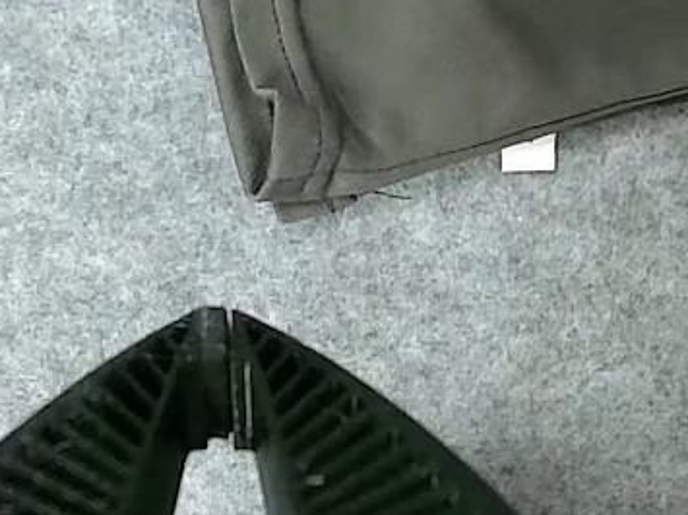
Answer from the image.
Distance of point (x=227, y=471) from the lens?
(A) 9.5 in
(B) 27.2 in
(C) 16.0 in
(A)
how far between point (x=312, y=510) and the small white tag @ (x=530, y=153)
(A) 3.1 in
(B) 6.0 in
(B)
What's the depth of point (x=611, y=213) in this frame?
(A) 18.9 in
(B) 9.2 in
(B)
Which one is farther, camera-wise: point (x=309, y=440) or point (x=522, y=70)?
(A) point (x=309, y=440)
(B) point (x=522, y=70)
(B)
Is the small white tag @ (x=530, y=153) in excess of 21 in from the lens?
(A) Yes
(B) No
(B)
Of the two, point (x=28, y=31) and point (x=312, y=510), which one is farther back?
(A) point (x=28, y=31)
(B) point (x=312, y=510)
(A)
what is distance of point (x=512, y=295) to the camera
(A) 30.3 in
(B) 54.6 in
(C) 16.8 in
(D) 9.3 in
(D)
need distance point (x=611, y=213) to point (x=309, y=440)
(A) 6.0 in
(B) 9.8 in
(A)
